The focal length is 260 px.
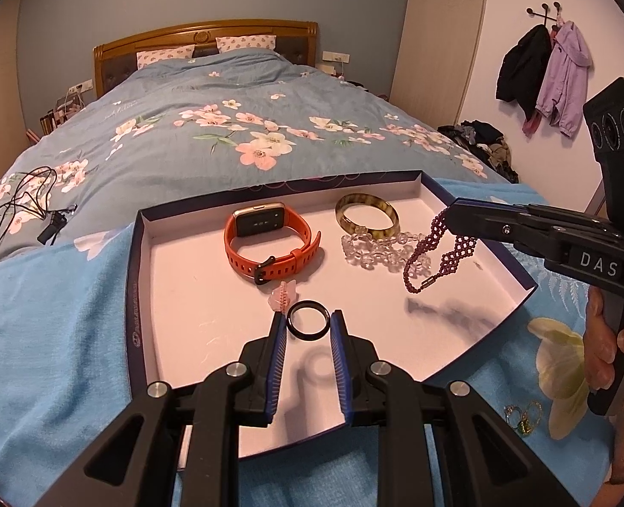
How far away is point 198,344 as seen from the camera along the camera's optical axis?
0.143 metres

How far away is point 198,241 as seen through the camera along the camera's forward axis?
0.200 meters

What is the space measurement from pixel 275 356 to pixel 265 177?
1.169 ft

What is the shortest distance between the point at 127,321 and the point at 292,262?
0.371 ft

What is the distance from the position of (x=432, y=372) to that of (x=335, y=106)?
0.973 m

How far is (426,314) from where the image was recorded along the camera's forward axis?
0.178 meters

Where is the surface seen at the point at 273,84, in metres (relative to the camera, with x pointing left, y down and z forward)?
(0.179, -0.804, 1.060)

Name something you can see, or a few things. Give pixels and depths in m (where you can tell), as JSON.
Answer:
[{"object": "shallow white tray", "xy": [184, 319], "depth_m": 0.153}, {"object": "small pink hair tie", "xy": [283, 297]}, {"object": "blue flowered duvet", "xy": [218, 127], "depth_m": 0.470}, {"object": "purple beaded bracelet", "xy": [440, 255]}, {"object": "black ring", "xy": [307, 320]}, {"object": "orange smartwatch", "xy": [272, 244], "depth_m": 0.208}]

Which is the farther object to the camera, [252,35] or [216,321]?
[252,35]

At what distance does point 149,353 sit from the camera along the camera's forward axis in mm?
126

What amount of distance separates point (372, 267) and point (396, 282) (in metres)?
0.023

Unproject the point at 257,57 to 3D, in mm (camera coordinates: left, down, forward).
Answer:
(353, -1294, 1351)

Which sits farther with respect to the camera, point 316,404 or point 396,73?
point 396,73

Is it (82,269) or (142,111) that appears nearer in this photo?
(82,269)

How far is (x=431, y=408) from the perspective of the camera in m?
0.065

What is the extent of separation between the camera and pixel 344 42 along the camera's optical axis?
68.15 inches

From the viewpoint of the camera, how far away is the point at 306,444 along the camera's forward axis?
11.1 centimetres

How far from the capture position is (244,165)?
40.4cm
